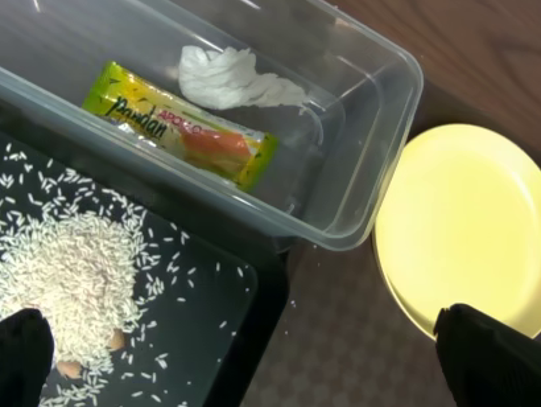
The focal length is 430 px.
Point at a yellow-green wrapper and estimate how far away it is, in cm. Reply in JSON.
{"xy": [230, 149], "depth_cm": 31.0}
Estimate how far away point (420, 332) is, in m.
0.339
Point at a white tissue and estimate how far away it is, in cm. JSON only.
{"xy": [221, 83], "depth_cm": 30.3}
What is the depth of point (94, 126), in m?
0.213
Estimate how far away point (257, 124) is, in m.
0.331
